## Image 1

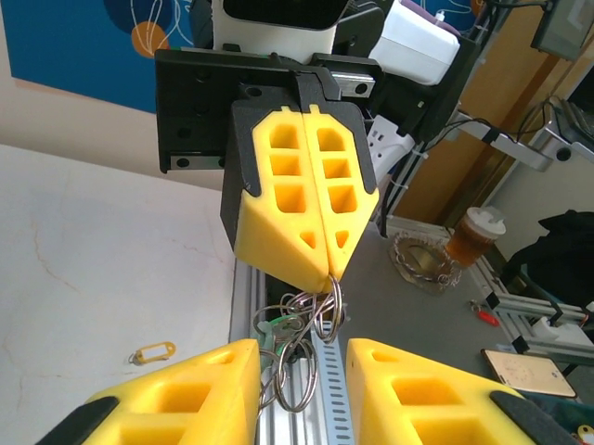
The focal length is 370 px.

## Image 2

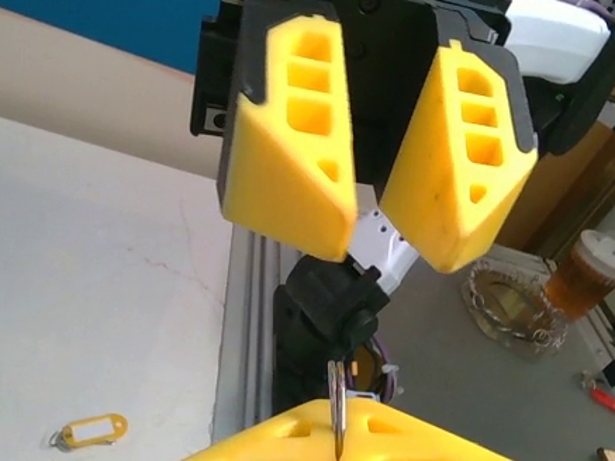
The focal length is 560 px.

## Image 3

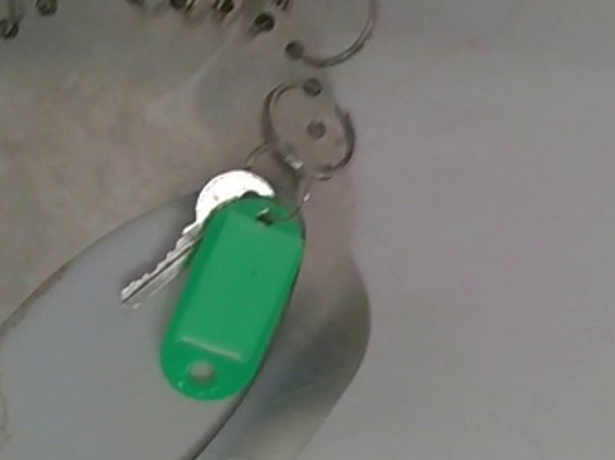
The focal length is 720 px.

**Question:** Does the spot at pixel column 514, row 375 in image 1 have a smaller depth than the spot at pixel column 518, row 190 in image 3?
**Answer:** No.

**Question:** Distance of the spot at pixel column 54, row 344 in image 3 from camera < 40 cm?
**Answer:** Yes.

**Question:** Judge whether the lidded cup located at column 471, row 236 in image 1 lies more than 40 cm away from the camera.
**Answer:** Yes.

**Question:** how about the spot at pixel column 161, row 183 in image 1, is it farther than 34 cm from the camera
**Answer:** Yes.

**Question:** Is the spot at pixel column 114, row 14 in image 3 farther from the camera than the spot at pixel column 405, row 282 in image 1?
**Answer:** No.

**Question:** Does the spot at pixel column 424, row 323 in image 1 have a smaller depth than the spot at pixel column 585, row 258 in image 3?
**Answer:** No.

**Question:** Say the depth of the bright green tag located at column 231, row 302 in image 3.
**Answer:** 16.3 cm.

